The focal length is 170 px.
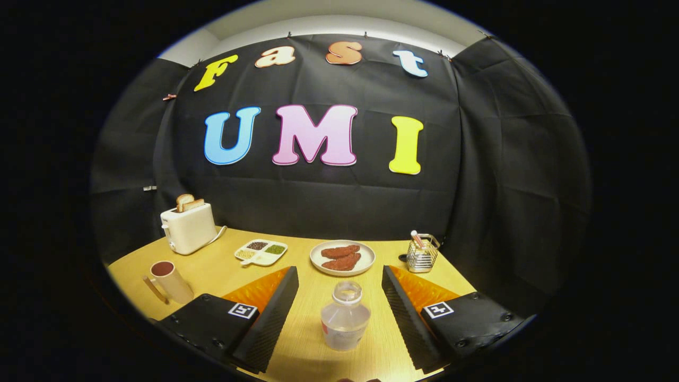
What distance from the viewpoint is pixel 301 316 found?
0.26 metres

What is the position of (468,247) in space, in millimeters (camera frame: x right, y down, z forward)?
(625, 284, 677)

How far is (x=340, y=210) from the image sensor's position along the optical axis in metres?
0.74

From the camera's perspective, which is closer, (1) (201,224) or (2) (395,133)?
(1) (201,224)

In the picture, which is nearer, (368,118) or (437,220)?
(368,118)

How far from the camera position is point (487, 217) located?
59.6 cm

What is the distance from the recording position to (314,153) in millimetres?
689

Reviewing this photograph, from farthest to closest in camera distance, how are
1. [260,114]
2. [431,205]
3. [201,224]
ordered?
[431,205]
[260,114]
[201,224]

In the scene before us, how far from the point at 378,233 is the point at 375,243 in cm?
10.8

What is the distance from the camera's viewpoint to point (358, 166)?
2.327ft

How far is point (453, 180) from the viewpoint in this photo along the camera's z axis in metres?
0.74

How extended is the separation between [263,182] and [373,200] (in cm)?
48.4

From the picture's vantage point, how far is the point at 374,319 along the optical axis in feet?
0.85

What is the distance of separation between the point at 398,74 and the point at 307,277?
1064 mm

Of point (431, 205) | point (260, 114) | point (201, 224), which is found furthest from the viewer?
point (431, 205)

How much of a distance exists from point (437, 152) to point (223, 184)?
103.5 centimetres

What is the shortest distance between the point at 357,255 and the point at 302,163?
18.22 inches

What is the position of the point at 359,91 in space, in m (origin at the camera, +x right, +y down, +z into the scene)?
(0.074, -0.558, 0.650)

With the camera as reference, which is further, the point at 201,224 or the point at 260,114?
the point at 260,114

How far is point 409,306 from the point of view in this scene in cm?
7.5

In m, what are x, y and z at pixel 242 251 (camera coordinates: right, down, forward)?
(-0.339, 0.205, 0.485)

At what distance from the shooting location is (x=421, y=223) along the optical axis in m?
0.77

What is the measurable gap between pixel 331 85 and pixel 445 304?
2.885 feet
